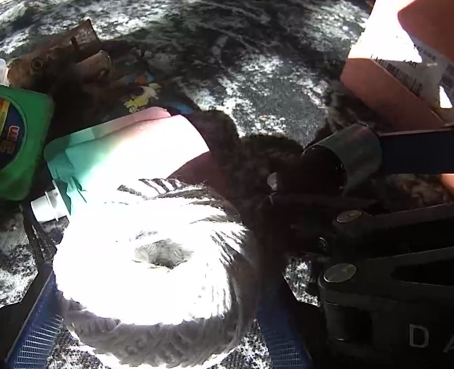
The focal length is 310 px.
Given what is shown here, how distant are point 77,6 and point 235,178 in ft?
0.753

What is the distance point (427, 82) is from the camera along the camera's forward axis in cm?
20.8

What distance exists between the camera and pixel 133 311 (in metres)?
0.092

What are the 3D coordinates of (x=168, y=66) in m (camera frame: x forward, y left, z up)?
(0.229, 0.038, 0.081)

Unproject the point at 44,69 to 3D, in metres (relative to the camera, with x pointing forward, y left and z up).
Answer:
(0.185, 0.110, 0.071)

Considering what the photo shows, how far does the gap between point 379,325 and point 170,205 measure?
0.223 ft

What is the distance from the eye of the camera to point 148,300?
0.303 feet

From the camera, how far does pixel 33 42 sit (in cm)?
22.2

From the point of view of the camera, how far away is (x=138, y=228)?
0.101 m

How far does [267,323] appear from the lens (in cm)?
9.9

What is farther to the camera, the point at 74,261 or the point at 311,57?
the point at 311,57

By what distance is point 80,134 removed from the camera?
0.171 meters

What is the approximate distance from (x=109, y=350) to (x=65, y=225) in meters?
0.073

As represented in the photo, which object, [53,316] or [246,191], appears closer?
[53,316]

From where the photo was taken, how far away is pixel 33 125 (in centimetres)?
14.9

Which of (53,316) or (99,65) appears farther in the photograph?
(99,65)

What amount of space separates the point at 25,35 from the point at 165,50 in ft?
0.387

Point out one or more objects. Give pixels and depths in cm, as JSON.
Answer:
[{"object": "mottled rug", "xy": [212, 44], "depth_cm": 26.0}, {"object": "green tape measure", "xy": [4, 138], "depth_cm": 14.1}]
